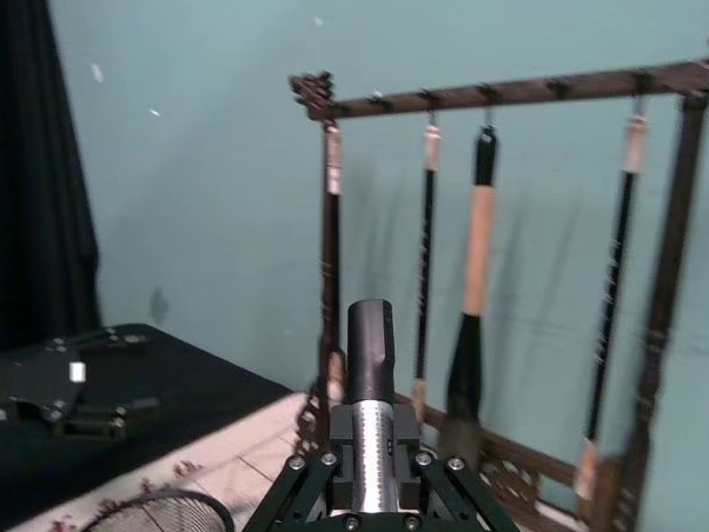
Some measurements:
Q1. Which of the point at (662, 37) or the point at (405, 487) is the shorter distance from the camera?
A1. point at (405, 487)

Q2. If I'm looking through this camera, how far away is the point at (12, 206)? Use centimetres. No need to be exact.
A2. 81

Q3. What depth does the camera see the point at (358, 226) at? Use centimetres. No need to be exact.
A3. 52

